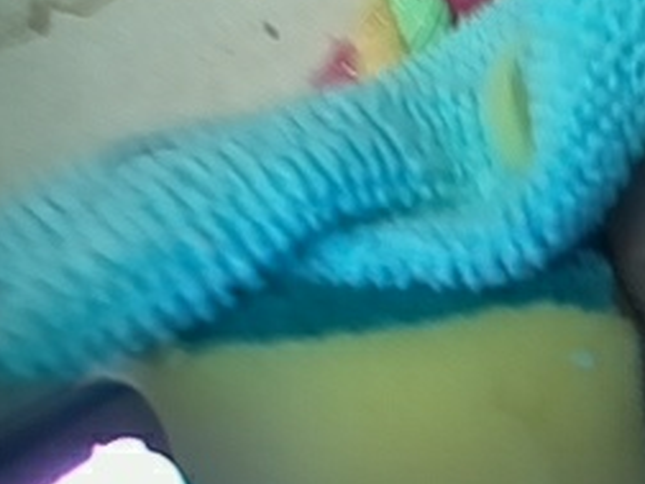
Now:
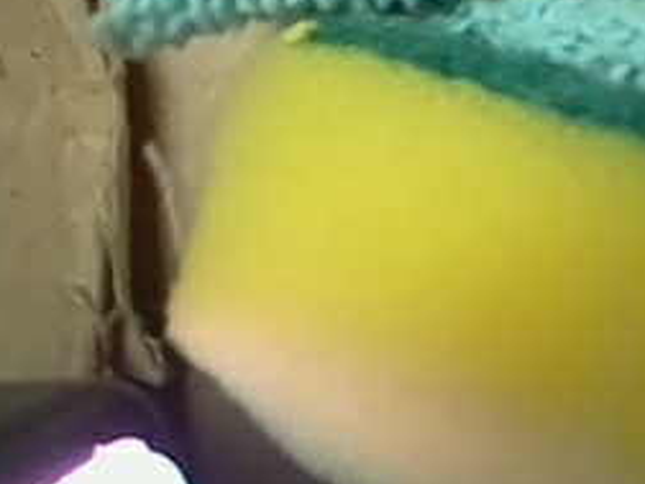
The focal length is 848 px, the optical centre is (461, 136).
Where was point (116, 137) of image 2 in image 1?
out of view
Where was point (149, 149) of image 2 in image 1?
out of view
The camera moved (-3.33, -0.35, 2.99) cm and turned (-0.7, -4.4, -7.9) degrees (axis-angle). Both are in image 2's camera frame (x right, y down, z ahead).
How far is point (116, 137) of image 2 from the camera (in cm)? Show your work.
In image 1: out of view, so can't triangulate
Estimated depth ≈ 10.1 cm
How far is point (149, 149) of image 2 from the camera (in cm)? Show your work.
In image 1: out of view, so can't triangulate
Estimated depth ≈ 10.5 cm
